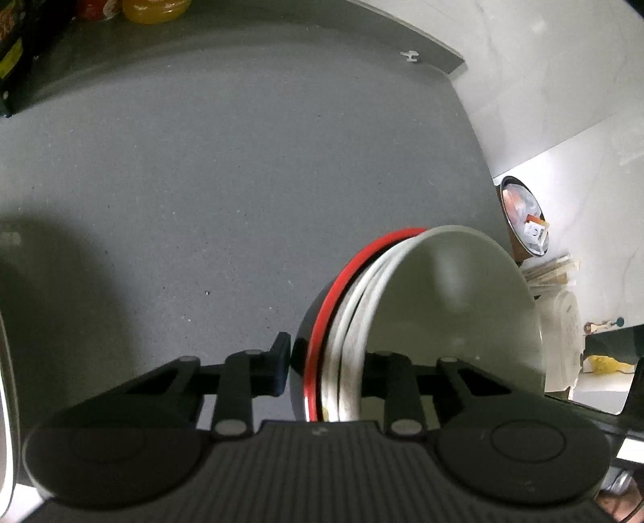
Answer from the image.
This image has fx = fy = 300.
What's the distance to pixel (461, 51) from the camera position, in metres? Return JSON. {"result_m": 0.385}
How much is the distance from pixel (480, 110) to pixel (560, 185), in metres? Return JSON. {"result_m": 0.418}
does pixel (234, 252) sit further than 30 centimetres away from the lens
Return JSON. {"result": false}
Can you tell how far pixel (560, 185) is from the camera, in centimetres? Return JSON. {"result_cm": 68.3}
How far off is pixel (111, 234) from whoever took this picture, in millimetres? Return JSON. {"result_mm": 159}
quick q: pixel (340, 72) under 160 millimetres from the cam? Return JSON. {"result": false}
